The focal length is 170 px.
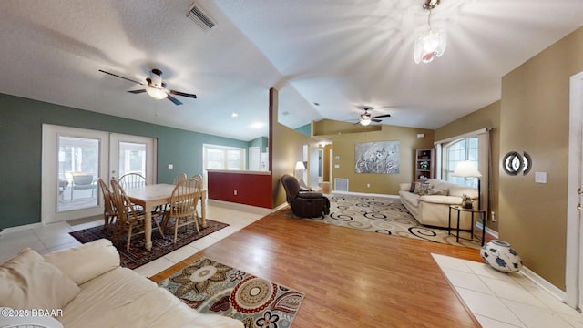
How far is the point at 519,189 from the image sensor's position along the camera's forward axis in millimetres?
2025

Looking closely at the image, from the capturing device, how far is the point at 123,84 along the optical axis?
10.3 ft

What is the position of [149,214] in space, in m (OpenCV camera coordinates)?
(-1.99, 0.71, 2.40)

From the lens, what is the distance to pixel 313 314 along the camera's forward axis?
1445 mm

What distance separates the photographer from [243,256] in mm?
2295

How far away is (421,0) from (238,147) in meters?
7.08

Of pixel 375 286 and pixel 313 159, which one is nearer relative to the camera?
pixel 375 286

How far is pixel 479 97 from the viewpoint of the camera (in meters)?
3.07

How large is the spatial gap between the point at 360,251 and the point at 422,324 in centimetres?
111

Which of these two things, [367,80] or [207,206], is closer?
[367,80]

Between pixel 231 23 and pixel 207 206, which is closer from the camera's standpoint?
pixel 231 23

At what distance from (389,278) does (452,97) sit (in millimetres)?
3436

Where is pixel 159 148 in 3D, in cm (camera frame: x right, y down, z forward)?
(-386, -47, 501)

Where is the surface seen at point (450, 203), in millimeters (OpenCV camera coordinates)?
(2911, 726, 3125)

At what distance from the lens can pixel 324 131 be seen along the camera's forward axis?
723 centimetres

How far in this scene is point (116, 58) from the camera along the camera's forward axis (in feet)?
8.27

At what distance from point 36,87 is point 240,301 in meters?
4.71

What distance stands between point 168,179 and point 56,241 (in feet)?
8.92

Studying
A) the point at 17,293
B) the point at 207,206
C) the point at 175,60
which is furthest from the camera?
the point at 207,206

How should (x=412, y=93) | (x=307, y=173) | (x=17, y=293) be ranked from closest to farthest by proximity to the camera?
(x=17, y=293)
(x=412, y=93)
(x=307, y=173)

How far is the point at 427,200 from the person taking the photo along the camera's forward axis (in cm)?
327

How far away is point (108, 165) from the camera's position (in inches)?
161

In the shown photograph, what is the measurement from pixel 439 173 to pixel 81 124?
9132 millimetres
